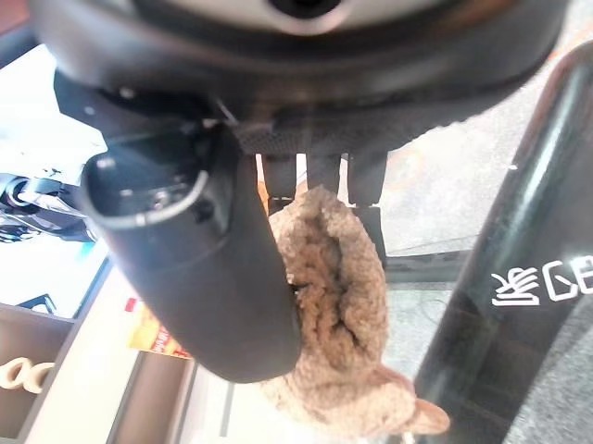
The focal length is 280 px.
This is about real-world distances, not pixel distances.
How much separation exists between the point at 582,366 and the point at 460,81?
8.66 inches

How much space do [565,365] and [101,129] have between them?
264mm

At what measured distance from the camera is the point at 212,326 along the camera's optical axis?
0.062 m

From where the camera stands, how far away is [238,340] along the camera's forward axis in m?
0.066

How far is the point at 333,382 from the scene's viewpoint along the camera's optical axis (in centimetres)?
8.4

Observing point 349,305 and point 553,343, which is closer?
point 349,305

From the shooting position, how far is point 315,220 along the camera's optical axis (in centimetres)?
8.7

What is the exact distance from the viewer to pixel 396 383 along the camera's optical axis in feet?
0.295

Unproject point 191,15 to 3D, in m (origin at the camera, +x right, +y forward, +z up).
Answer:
(-0.015, 0.040, 0.032)

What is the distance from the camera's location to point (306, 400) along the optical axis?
0.089 metres

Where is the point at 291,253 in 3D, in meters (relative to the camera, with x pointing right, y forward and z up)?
(-0.001, 0.084, -0.007)

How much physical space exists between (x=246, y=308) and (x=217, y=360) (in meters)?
0.018

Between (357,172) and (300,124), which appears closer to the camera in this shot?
(300,124)

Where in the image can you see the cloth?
(343, 314)

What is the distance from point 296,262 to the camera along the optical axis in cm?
8.4

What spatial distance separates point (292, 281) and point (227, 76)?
0.055 meters

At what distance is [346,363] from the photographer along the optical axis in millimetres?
81

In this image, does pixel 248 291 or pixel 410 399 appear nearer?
pixel 248 291
